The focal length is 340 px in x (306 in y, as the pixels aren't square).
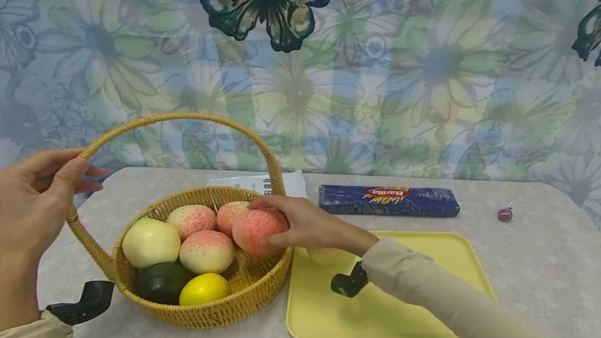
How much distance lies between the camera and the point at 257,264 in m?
0.54

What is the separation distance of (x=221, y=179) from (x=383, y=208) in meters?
0.35

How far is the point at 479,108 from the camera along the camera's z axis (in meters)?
0.64

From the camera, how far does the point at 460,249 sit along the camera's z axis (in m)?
0.54

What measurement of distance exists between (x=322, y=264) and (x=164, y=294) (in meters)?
0.23

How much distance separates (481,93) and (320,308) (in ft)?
1.69

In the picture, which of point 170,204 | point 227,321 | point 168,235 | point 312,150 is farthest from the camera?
point 312,150

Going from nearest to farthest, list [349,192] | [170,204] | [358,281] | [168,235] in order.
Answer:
[358,281], [168,235], [170,204], [349,192]

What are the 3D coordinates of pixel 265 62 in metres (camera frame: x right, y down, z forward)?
(-0.061, -0.210, 0.625)

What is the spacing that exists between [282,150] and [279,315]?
15.66 inches

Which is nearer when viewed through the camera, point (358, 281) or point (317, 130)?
point (358, 281)

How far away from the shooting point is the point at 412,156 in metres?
0.72

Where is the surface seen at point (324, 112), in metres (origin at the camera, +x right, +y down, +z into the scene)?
(0.048, -0.127, 0.688)

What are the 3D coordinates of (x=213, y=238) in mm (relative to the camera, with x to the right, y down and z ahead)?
(-124, 111, 498)

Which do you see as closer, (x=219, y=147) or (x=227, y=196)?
(x=227, y=196)

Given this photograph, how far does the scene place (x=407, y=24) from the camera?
549 mm

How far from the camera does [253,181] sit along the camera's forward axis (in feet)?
2.38

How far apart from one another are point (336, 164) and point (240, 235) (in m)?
0.35

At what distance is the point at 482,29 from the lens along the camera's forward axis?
558mm

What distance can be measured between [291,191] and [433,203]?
28.2 cm

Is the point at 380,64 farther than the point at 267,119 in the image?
No

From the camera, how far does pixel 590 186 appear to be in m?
0.67

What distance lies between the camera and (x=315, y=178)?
0.76m
